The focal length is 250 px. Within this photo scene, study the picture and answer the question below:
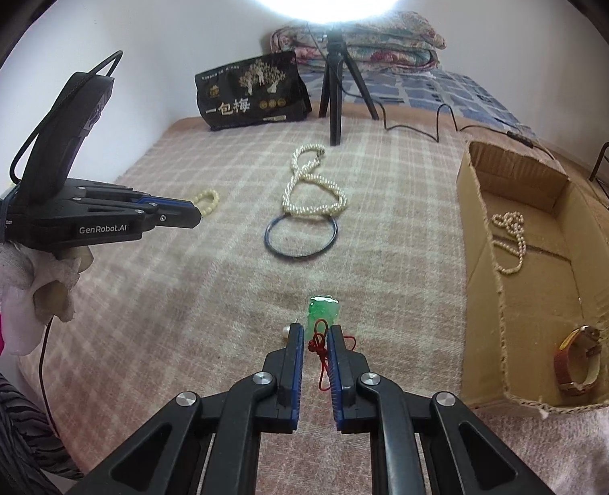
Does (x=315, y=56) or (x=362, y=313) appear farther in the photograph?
(x=315, y=56)

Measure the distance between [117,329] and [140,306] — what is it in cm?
4.2

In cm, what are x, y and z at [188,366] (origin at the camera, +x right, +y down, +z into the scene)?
(-9.5, 9.4, 16.7)

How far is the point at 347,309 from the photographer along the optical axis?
0.181 metres

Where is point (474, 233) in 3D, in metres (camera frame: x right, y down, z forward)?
(0.135, -0.014, 0.164)

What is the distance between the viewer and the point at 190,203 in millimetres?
199

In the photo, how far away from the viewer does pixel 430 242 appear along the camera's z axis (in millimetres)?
209

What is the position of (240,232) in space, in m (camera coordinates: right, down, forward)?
(-0.067, -0.017, 0.255)

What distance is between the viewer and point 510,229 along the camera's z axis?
0.190 metres

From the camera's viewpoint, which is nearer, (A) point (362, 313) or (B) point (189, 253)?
(A) point (362, 313)

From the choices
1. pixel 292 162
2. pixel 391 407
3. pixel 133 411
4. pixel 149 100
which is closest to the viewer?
pixel 391 407

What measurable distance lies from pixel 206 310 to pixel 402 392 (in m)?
0.178

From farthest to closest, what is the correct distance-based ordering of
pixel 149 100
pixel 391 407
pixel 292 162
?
pixel 149 100 → pixel 292 162 → pixel 391 407

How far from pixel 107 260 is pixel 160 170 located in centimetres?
21.7

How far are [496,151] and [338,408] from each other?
29.5 centimetres

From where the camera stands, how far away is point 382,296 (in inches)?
7.21

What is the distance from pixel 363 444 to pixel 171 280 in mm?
225

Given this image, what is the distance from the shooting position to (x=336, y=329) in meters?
0.108

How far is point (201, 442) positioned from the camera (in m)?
0.054

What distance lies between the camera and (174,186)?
1.156ft

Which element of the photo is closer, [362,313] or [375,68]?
[362,313]

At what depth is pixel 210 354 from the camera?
6.77 inches

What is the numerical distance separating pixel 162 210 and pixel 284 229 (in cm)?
12.1
